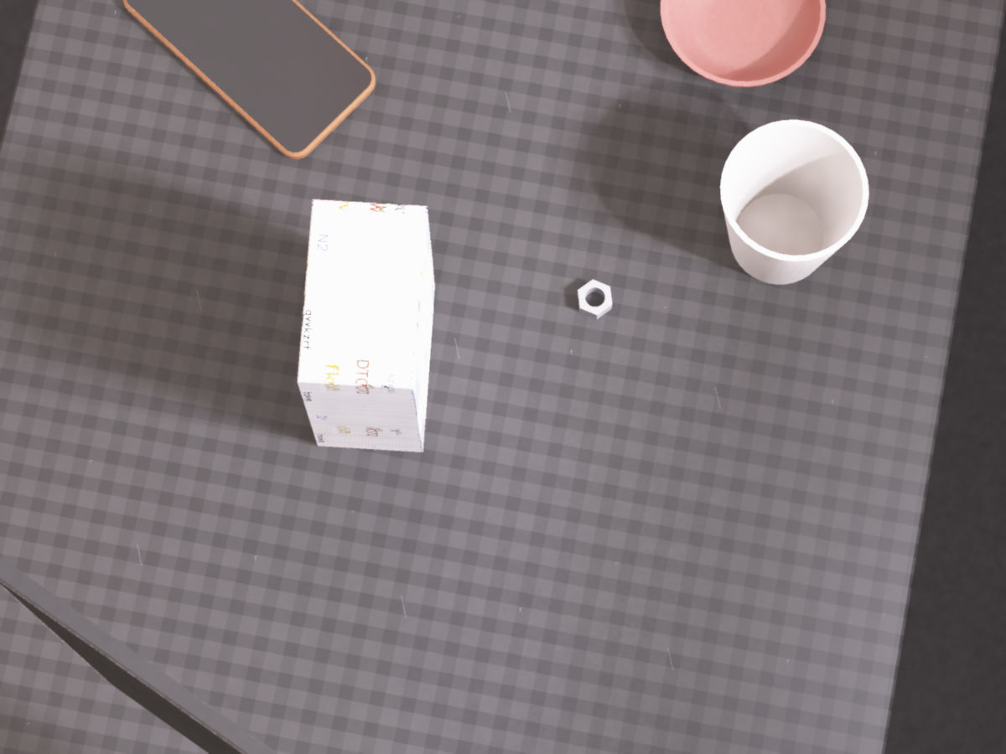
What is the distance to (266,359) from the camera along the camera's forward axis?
1.62m

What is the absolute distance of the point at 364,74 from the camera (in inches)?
64.98

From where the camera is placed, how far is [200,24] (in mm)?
1659

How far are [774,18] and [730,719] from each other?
0.43 m

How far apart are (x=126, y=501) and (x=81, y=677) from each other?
0.11 metres

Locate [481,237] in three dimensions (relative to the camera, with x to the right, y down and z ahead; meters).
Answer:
(-0.013, -0.085, 1.634)

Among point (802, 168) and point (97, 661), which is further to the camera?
point (802, 168)

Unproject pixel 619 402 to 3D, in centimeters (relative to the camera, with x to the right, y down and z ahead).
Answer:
(6.9, 1.5, 160.9)

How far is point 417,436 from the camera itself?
1561 mm

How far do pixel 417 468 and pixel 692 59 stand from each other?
0.30 meters

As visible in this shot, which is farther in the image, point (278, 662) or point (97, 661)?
point (278, 662)

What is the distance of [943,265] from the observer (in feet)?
5.34

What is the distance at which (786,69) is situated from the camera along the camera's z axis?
163.6 centimetres

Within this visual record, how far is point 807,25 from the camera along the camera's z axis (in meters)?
1.65

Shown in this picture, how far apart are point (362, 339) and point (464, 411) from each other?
0.558 ft

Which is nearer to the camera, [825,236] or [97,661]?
[97,661]

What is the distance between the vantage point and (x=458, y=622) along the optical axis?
157.8 centimetres
